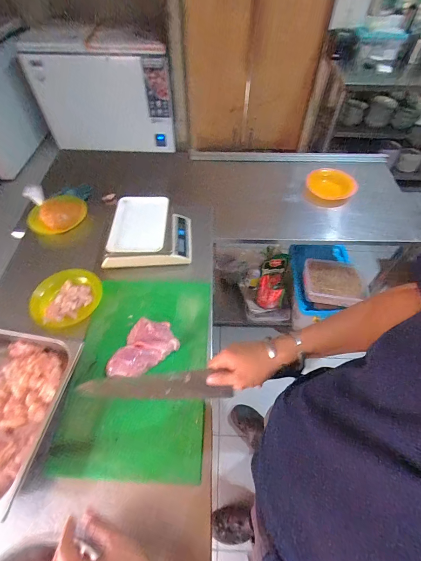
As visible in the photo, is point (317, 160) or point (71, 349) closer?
point (71, 349)

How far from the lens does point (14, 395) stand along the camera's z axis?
0.594 metres

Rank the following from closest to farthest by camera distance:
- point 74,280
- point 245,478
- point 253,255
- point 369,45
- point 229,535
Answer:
point 74,280
point 229,535
point 245,478
point 253,255
point 369,45

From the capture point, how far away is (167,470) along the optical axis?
0.549 m

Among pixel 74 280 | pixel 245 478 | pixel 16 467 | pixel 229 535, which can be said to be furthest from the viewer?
pixel 245 478

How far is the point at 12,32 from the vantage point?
1939mm

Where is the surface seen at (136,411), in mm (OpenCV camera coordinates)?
(-155, 274, 598)

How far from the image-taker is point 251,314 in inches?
57.85

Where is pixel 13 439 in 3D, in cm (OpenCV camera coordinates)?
(-37.8, 30.5, 54.9)

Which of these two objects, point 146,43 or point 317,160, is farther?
point 146,43

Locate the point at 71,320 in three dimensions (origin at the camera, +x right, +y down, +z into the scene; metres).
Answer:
(-0.352, 0.102, 0.728)

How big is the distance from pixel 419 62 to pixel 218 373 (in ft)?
8.742

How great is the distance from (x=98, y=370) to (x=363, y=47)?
2348mm

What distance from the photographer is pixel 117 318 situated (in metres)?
0.713

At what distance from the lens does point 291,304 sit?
1454 mm

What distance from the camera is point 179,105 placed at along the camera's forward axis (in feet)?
7.536

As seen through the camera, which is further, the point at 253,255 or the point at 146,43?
the point at 146,43

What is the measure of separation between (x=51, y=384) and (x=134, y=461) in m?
0.235

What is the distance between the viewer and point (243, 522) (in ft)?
3.691

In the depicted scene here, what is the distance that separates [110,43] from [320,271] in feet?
7.127

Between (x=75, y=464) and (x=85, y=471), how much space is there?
0.024 meters

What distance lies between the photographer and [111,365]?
0.632m

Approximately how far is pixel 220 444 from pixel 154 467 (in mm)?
864
